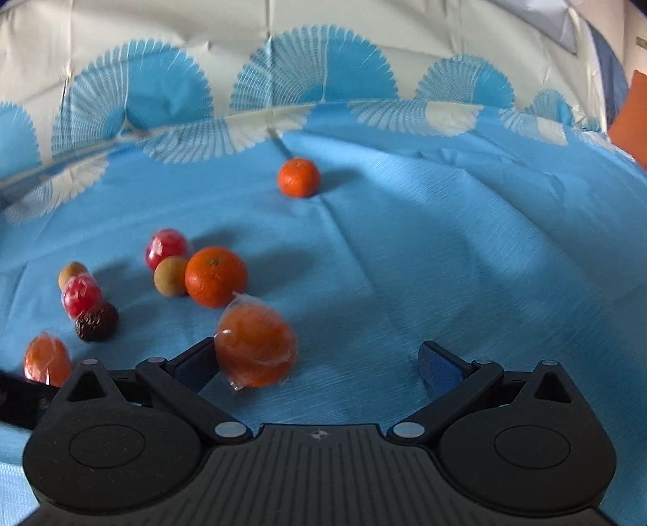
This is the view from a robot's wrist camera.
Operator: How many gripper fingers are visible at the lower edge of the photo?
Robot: Two gripper fingers.
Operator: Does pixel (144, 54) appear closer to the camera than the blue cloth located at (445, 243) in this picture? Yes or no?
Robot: No
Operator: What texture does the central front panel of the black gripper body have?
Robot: Fine vertical ridges.
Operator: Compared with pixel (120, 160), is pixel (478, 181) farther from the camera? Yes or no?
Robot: No
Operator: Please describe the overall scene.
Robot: A black gripper extends over a surface draped with a shiny blue and cream covering. Several round, fruit-like items in orange, red, brown and tan lie on the covering, most of them gathered on the left side, and some appear to be wrapped in clear plastic. A small part of an orange object is visible at the right edge.
